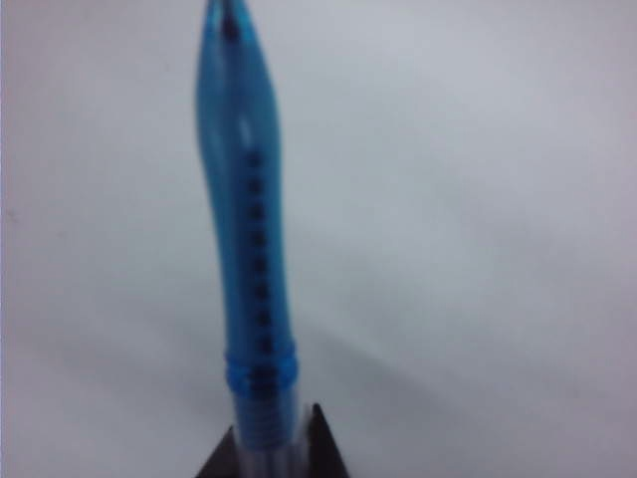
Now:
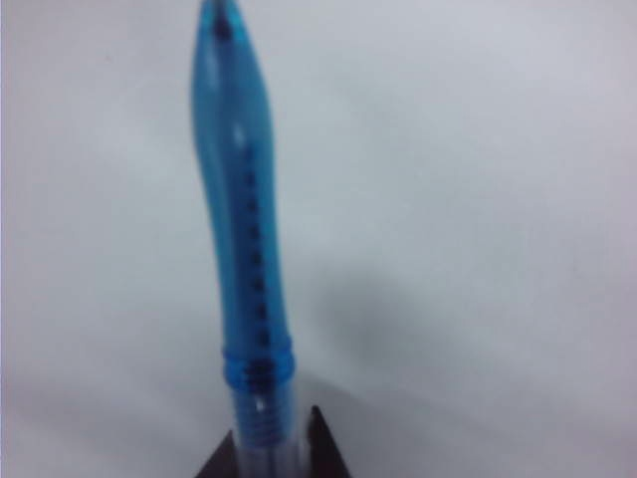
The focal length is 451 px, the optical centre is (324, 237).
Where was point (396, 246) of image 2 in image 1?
[389, 217]
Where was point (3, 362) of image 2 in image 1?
[75, 316]
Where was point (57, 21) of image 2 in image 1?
[132, 47]
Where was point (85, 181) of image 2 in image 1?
[149, 169]
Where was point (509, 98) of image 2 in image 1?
[471, 105]
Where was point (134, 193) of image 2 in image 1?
[188, 178]
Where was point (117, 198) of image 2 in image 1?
[175, 182]
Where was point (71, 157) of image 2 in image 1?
[139, 151]
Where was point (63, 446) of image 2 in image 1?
[121, 385]
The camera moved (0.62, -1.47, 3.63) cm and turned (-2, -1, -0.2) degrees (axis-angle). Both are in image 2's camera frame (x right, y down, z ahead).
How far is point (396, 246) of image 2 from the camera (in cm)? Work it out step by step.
Same point in image 1: (389, 217)
Lens distortion: small
Corrected for the turn = (389, 217) rotated by (2, 1, 0.2) degrees = (397, 201)
Parallax in y = 201 − 246 = -45 px
Pixels from centre = 201 − 237 = -36 px
Depth = (focal length × move down − pixels from centre × move ahead) ÷ parallax = (451 × (-1.47) − (-36) × 3.63) ÷ (-45) = (-662.97 − (-130.68)) ÷ (-45) = -532.29 ÷ (-45) = 11.8 cm
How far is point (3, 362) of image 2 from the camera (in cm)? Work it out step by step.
Same point in image 1: (75, 316)
Lens distortion: small
Corrected for the turn = (75, 316) rotated by (2, 1, 0.2) degrees = (86, 298)
Parallax in x = 86 − 3 = 83 px
Pixels from centre = 86 − 324 = -238 px
Depth = (focal length × move right − pixels from centre × move ahead) ÷ parallax = (451 × 0.62 − (-238) × 3.63) ÷ 83 = (279.62 − (-863.94)) ÷ 83 = 1143.56 ÷ 83 = 13.8 cm
